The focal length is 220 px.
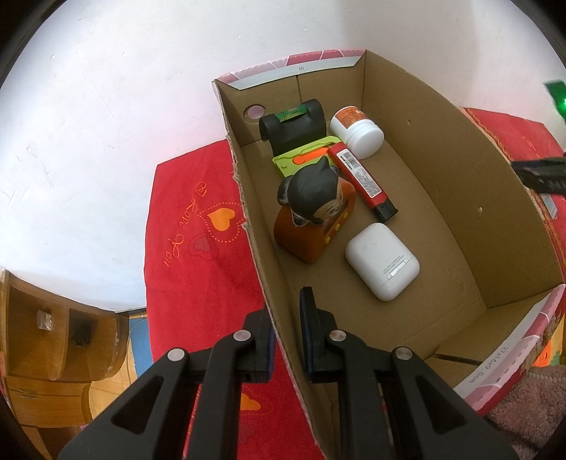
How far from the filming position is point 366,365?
6.0cm

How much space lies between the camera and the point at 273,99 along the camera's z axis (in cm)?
20.2

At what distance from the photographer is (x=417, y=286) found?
15.9 centimetres

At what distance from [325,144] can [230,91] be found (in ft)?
0.386

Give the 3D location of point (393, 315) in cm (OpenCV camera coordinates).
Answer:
(8.9, 6.0, 15.3)

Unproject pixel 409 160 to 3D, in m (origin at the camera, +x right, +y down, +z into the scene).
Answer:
(0.138, -0.089, 0.197)

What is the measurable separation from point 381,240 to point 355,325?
70 millimetres

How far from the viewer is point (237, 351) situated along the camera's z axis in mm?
72

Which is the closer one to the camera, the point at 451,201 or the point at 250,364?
the point at 250,364

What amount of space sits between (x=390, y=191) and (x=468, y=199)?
0.082 meters

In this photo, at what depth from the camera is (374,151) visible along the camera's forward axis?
8.27 inches

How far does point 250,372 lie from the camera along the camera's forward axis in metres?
0.068

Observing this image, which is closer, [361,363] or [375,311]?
[361,363]

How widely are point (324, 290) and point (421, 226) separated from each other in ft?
0.374

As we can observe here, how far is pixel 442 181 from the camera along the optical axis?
16.4 centimetres

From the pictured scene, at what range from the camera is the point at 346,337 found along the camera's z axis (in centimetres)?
7.6

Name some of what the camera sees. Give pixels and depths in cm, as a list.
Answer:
- cardboard box (456, 198): 15.0 cm

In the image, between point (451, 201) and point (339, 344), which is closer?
point (339, 344)
